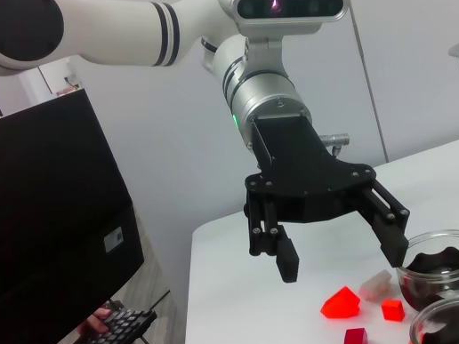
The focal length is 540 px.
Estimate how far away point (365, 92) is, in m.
0.79
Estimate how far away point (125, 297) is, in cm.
228.9
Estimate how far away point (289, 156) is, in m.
0.40
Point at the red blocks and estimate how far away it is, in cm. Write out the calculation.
Position in the image: (342, 301)
Edge pixels: (330, 319), (355, 295)
Span in the image = √((355 - 330)² + (319 - 295)²) = 35 px
Physical span ≈ 3.3 cm
Distance from the camera = focal length · physical span / span in the image = 540 · 3.3 / 35 = 50.9 cm
